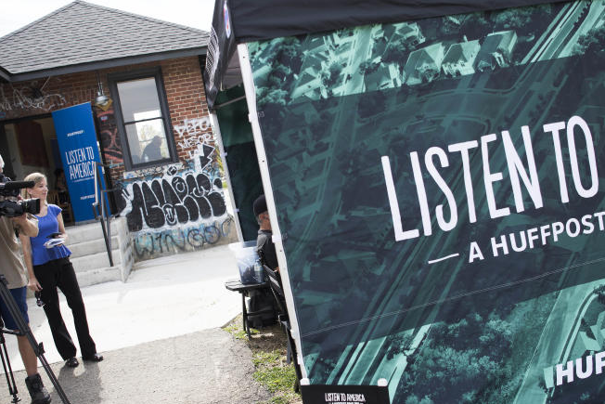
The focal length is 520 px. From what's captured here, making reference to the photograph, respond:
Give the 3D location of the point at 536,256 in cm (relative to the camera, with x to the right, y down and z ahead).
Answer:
(127, 30, 277)

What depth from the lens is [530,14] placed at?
9.10 ft

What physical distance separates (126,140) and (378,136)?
912 cm

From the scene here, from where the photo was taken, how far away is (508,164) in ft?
8.95

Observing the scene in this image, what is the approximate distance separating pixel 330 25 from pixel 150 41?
9243mm

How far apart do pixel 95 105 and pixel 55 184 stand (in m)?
4.43

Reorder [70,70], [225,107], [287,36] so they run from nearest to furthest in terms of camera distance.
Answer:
[287,36]
[225,107]
[70,70]

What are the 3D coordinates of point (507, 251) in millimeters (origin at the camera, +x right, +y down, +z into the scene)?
(1091, 263, 2729)

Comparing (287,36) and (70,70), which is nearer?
(287,36)

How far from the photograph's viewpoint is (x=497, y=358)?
2.71 m

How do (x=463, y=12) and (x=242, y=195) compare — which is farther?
(x=242, y=195)

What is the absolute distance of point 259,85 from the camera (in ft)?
8.22

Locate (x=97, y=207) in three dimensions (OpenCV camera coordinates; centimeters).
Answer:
(-399, 11, 1012)

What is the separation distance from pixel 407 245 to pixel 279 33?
1.22m

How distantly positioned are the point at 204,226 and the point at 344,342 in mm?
8528

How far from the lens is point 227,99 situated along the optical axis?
5.46 meters

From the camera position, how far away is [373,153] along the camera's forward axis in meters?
2.61

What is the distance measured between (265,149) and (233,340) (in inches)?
115

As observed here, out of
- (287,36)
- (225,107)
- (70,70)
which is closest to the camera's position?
(287,36)

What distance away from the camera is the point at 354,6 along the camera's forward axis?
2.56 meters

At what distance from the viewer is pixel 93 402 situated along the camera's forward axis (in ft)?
12.9

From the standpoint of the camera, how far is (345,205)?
2.58 metres

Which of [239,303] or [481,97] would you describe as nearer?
[481,97]
